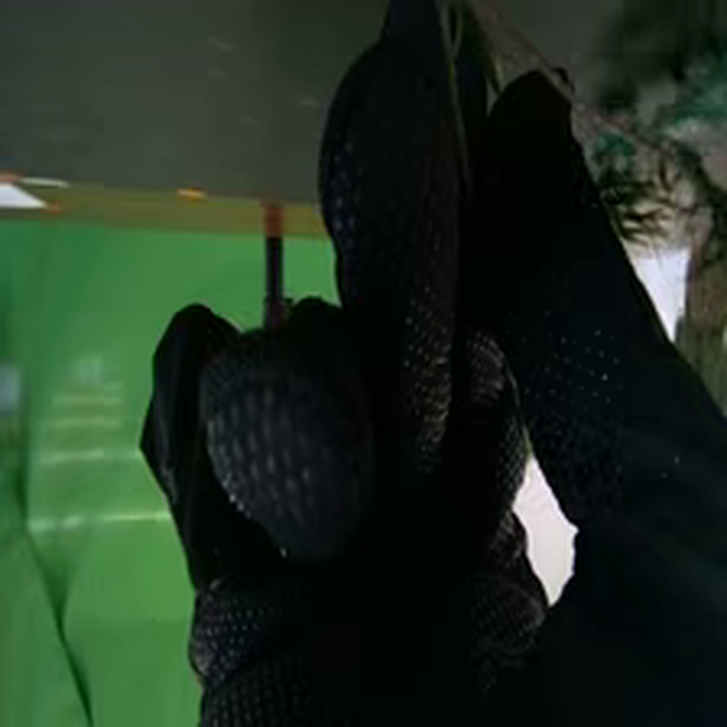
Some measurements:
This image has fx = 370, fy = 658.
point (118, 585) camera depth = 1.14 m.
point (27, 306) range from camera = 1.07 m.
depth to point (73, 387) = 1.10 m.
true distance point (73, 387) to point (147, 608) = 0.45 m.
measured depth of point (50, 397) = 1.09 m.
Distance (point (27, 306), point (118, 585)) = 0.54 m.
